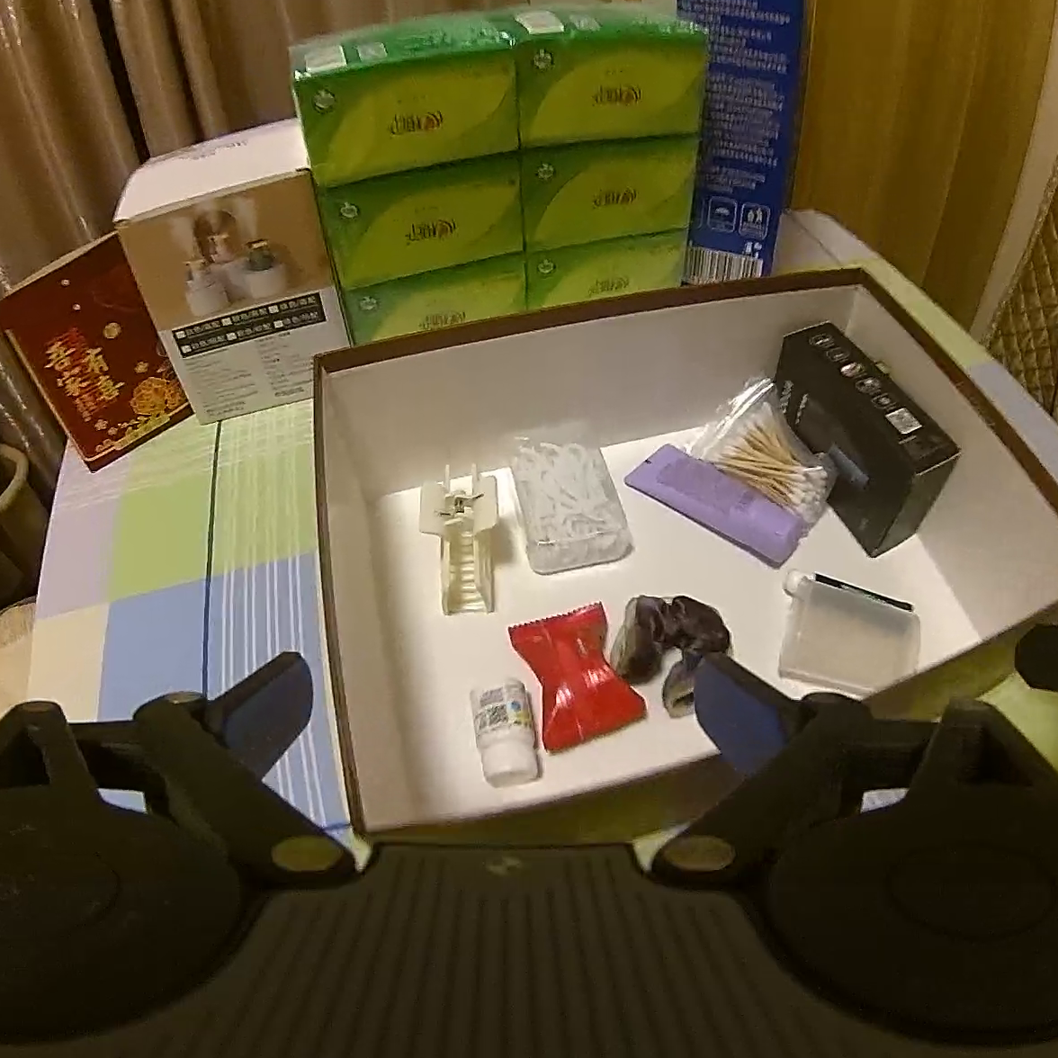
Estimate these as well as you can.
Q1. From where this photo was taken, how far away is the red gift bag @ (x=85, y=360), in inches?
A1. roughly 15.5in

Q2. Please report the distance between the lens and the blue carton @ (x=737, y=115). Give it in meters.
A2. roughly 0.413m

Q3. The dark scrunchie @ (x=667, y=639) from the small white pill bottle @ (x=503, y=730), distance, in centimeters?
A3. roughly 9.3cm

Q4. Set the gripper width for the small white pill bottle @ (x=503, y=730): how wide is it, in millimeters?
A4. roughly 29mm

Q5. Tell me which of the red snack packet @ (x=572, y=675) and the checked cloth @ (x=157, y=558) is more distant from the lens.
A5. the checked cloth

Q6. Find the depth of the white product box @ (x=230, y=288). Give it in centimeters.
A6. roughly 40.5cm

